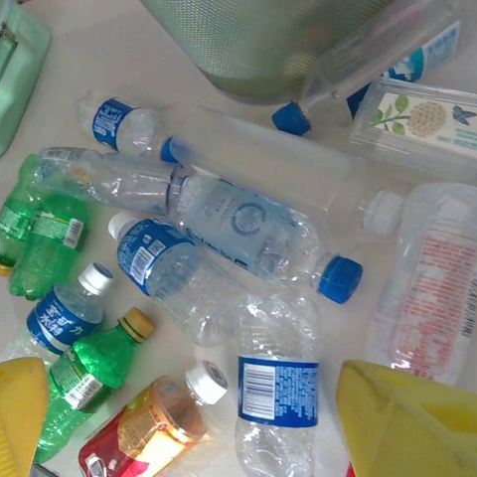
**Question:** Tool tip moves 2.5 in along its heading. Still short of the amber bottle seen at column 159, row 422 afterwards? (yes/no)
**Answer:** Yes

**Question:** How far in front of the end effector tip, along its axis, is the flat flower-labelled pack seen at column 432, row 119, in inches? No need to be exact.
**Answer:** 8 in

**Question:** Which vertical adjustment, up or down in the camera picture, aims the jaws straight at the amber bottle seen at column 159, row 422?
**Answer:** Down

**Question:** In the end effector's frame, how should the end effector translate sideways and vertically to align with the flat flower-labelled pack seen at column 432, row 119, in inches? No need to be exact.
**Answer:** 6 in right / 1 in up

